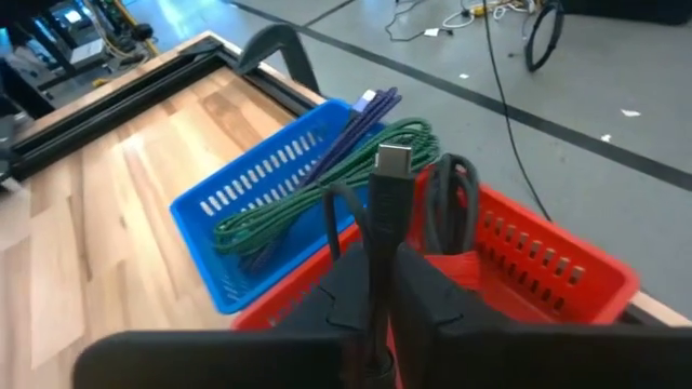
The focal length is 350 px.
<question>left/right distance from the fingertips to the blue basket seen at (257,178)
[cm]</question>
<answer>left: 8</answer>
<question>Ignoring left-right and up-down, how far ahead of the fingers along the tool axis is the blue basket? [cm] Number only.</question>
<answer>17</answer>
